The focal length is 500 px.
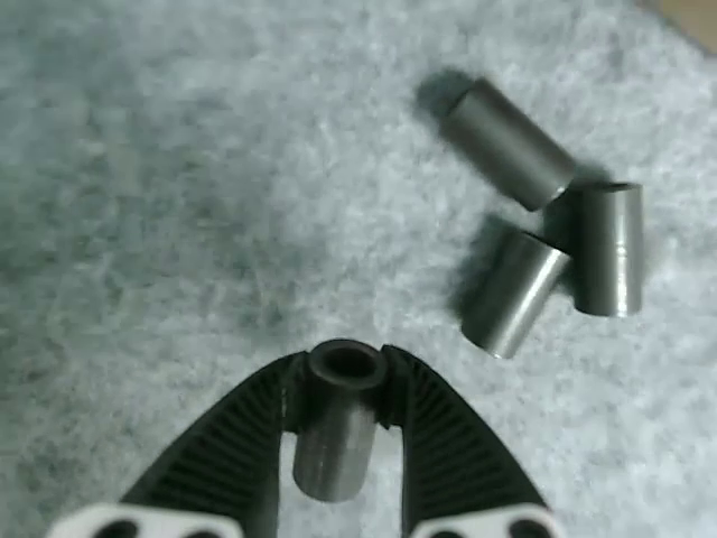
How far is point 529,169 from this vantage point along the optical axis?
12.7 centimetres

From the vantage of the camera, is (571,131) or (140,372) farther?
(140,372)

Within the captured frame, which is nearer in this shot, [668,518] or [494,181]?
[494,181]

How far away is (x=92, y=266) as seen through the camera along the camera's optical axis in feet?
0.522

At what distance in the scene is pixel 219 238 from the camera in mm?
153

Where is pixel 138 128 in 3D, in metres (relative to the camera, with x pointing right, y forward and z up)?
(-0.068, 0.147, 0.041)

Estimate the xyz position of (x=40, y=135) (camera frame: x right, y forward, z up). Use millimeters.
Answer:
(-98, 150, 40)

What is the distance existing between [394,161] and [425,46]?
3.1 cm

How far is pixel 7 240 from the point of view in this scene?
159 millimetres

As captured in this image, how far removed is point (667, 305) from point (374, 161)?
9.5 cm

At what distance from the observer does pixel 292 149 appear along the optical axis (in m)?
0.145

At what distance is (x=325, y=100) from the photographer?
0.464 ft

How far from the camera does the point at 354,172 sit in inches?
5.73

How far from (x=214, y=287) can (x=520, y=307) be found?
9.2cm

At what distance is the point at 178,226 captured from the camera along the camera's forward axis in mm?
154

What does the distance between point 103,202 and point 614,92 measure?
0.150 metres

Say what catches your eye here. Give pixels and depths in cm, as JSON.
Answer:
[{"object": "grey sleeve", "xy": [334, 441], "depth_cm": 11.0}]
